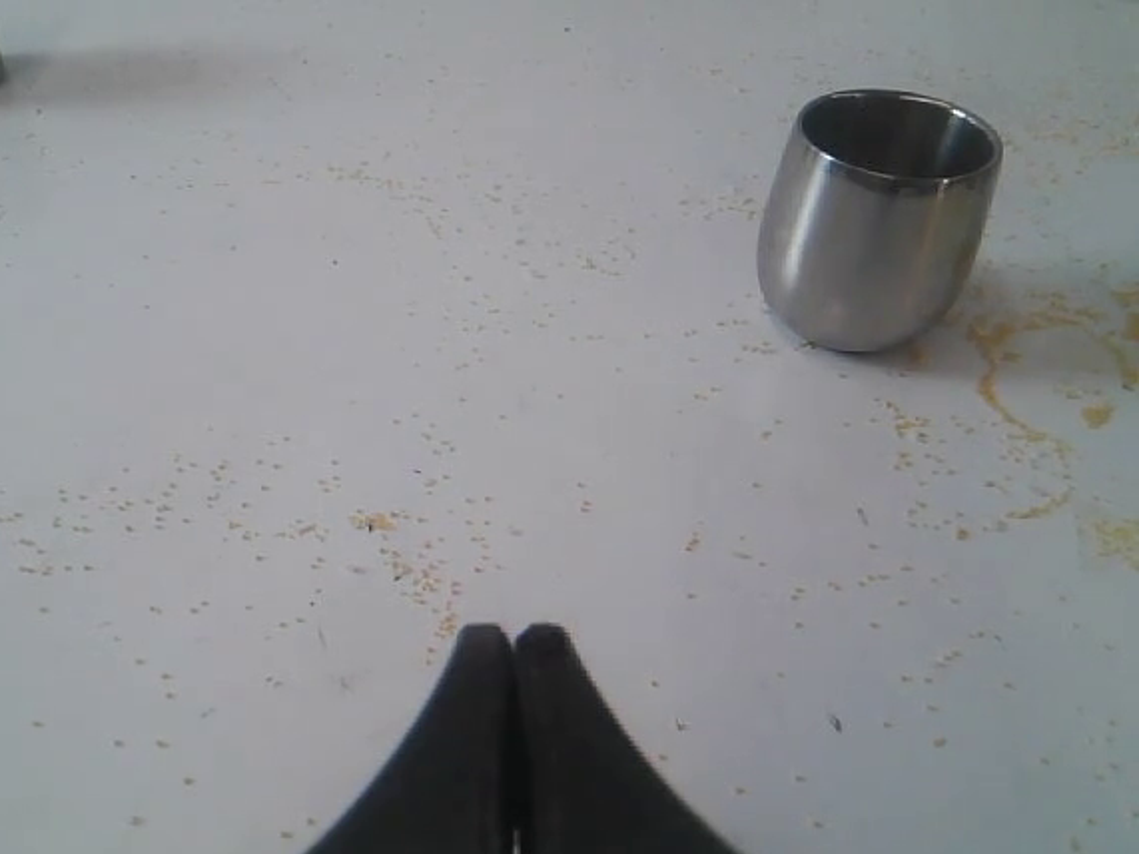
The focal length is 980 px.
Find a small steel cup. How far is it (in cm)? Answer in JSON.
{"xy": [876, 220], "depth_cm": 32.5}
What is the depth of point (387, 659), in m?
0.263
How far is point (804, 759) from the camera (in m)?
0.241
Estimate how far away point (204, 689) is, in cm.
25.7
